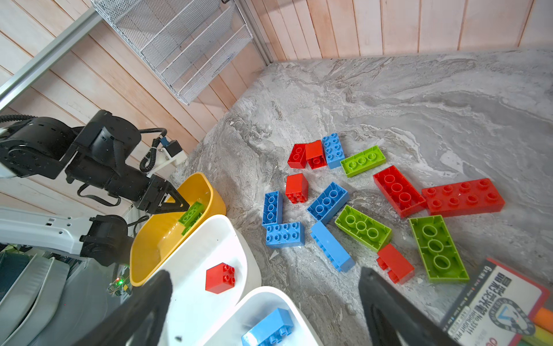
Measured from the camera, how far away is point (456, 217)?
23.4 centimetres

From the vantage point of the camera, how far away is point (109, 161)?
1.061 ft

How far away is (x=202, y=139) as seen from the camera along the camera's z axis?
0.758 metres

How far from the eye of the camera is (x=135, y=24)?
556 millimetres

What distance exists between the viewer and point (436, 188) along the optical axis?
247mm

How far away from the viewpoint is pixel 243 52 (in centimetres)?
79.5

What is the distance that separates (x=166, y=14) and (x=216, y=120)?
0.359m

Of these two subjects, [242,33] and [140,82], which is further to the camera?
[242,33]

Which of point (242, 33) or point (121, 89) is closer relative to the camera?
point (121, 89)

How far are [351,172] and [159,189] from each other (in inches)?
14.18

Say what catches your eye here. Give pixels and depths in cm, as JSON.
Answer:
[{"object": "striped pack", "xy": [493, 308], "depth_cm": 17.5}]

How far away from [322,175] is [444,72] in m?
0.279

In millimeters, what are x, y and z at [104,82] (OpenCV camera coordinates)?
(-495, -255, 607)

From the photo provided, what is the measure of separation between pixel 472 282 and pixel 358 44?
546 mm

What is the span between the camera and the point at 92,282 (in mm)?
596

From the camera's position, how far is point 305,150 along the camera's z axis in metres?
0.395

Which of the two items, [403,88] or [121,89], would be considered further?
[121,89]

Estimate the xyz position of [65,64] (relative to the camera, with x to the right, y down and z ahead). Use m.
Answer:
(-0.561, -0.280, 0.550)
